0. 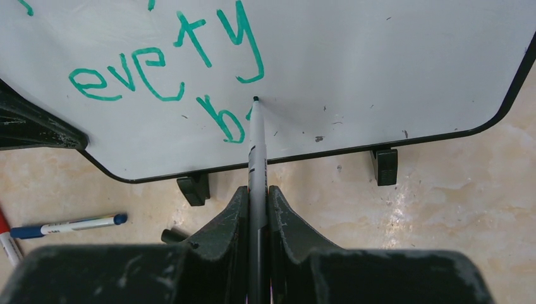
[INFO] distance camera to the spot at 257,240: 9.4 cm
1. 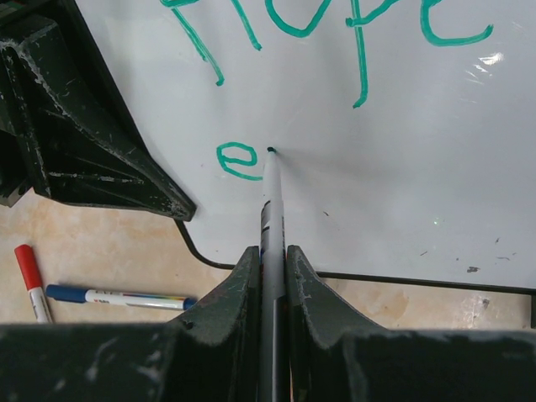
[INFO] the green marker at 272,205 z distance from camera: 15.4 cm
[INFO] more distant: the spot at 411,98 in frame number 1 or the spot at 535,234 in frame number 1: The spot at 535,234 in frame number 1
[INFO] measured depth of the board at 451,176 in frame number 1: 16.8 cm
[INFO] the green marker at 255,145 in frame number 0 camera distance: 14.8 cm
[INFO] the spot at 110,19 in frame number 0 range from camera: 13.6 cm
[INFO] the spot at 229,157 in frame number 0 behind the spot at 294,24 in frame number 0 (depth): 8.0 cm
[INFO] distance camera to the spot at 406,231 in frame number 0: 21.0 cm
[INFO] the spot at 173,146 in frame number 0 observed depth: 20.7 cm
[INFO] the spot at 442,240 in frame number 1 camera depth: 19.9 cm
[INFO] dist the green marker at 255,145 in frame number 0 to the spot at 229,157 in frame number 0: 7.2 cm
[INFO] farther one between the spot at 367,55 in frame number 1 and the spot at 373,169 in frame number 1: The spot at 373,169 in frame number 1
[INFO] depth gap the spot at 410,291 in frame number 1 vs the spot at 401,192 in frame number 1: 6.3 cm
